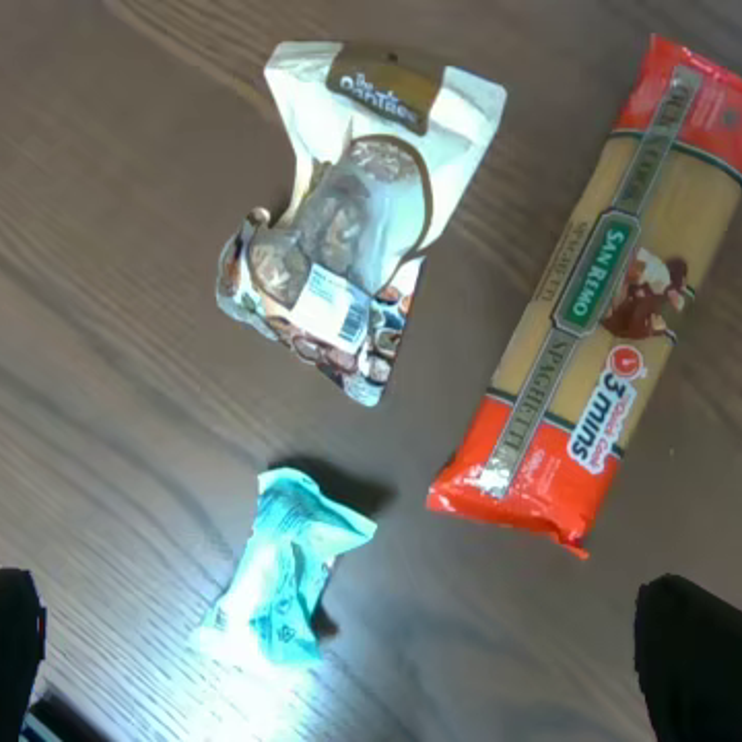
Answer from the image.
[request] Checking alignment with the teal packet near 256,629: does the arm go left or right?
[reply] left
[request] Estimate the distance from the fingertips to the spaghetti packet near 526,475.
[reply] approx. 12.1 in
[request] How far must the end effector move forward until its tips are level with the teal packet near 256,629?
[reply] approx. 8.0 in
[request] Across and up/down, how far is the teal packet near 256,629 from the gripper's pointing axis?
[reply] left: 1.8 in, down: 8.8 in
